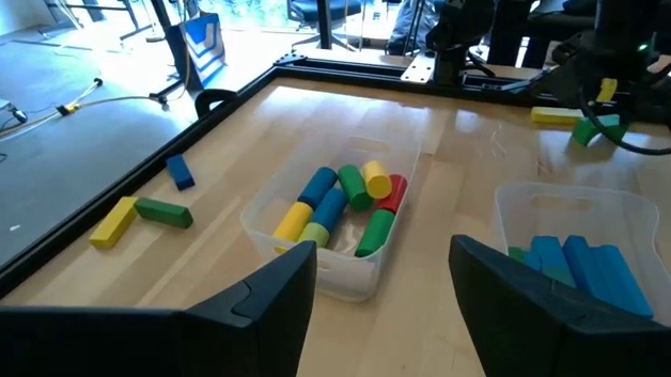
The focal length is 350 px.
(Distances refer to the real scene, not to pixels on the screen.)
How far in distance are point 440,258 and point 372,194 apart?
104mm

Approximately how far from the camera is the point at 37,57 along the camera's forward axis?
3594 millimetres

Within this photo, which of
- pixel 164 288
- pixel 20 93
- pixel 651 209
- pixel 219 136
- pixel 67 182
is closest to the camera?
pixel 164 288

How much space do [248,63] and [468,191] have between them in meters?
3.06

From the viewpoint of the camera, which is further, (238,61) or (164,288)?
(238,61)

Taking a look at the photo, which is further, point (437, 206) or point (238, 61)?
point (238, 61)

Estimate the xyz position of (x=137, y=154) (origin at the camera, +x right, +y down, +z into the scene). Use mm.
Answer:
(-1266, -218, 2216)

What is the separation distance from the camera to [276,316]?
6.4cm

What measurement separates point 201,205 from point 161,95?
2.74m

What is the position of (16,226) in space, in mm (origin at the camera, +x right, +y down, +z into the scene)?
(-1610, 194, 1750)

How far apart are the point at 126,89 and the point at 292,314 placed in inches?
138.88

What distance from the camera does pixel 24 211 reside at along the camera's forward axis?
1835mm

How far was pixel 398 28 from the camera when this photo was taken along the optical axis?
9.514 feet

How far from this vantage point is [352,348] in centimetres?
30.9

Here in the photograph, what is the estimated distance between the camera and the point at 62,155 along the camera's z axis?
2.26 m

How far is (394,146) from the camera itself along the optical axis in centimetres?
53.4

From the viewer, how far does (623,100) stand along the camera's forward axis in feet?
1.38

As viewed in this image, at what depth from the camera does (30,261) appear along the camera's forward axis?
397 mm

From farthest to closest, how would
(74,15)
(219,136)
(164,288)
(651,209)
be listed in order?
1. (74,15)
2. (219,136)
3. (651,209)
4. (164,288)

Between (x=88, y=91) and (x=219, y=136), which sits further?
(x=88, y=91)

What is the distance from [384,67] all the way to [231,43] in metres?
3.23

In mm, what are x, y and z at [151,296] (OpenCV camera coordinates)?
(-195, 114, 365)

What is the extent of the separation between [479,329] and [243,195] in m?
0.42
